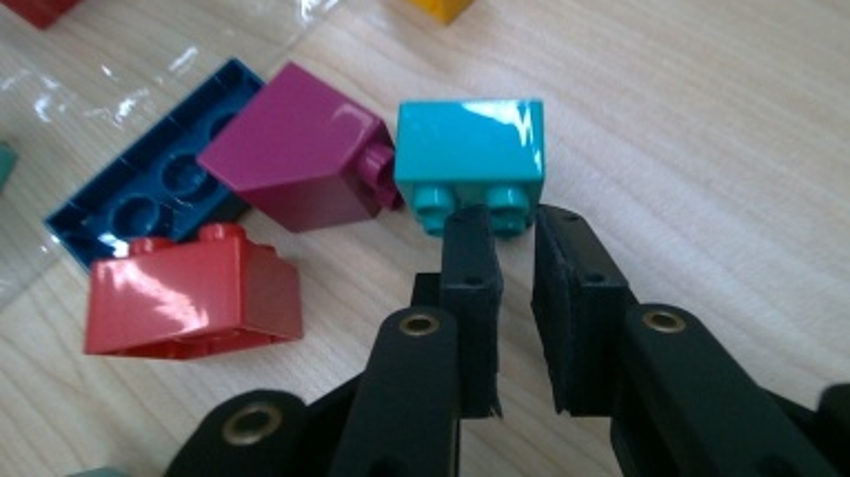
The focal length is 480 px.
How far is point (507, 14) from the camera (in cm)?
15.1
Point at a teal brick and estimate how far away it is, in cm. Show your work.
Location: (471, 154)
Edges: (396, 167), (544, 167)
Span in the image = 544 - 396 = 148 px
Real span ~ 3.2 cm
Depth = focal length * real span / span in the image = 480 * 3.2 / 148 = 10.4 cm
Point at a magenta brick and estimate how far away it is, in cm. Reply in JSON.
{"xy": [298, 163], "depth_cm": 10.3}
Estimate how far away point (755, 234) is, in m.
0.12
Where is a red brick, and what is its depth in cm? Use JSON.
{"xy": [194, 300], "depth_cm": 9.4}
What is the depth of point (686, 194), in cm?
12.8
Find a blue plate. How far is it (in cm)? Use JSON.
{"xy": [145, 196], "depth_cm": 12.3}
